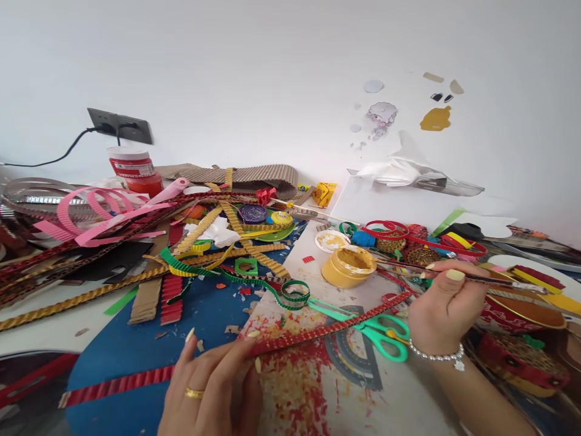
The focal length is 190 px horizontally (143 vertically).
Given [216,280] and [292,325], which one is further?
[216,280]

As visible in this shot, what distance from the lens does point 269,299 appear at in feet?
0.808

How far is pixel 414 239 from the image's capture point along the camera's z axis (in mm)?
345

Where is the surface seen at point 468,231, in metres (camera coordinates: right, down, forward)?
(0.378, 0.037, 0.391)

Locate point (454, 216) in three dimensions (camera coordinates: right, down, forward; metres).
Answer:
(0.417, -0.005, 0.469)

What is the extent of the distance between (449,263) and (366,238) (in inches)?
6.90

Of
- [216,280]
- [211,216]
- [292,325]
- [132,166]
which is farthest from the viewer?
[132,166]

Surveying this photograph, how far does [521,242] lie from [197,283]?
0.779 meters

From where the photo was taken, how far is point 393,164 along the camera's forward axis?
0.309 metres

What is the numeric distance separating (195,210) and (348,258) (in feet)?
0.917

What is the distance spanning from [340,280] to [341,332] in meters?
0.081

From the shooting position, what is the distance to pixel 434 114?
0.428m

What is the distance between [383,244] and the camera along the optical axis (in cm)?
33.9

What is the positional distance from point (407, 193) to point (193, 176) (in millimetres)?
490

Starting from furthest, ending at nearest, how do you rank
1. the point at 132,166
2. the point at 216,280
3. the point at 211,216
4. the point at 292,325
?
the point at 132,166 > the point at 211,216 > the point at 216,280 > the point at 292,325

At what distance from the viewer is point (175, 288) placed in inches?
9.73

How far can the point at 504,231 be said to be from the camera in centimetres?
49.8

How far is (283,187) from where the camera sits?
557 millimetres

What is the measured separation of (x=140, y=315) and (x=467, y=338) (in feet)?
1.300

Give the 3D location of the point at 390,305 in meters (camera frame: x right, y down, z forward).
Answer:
(0.126, 0.146, 0.238)

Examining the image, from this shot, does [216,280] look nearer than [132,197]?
Yes

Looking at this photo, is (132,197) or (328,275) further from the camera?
(132,197)

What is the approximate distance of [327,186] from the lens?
505mm
